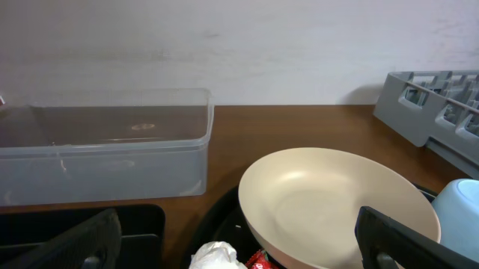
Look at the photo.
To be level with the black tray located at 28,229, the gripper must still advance 122 mm.
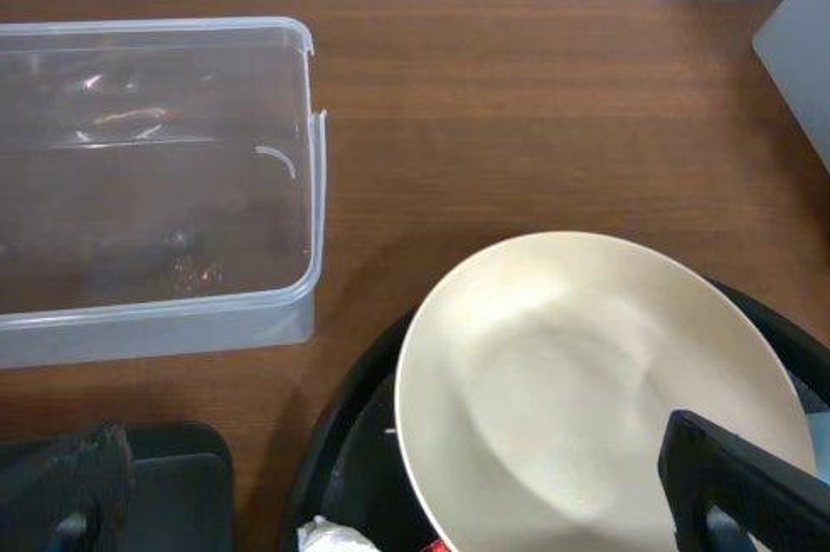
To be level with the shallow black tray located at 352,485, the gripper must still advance 140 mm.
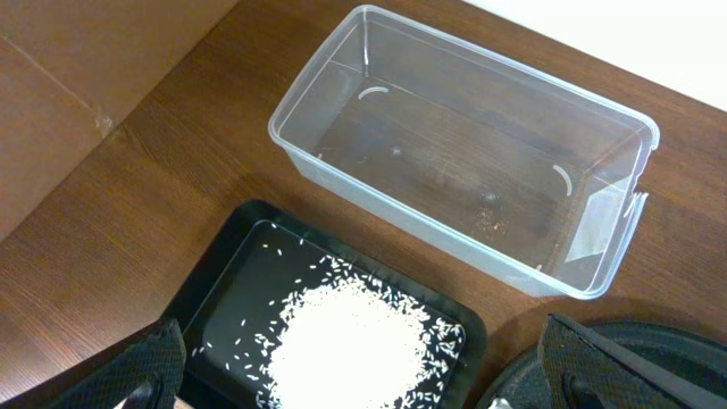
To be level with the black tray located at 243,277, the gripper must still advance 243 mm.
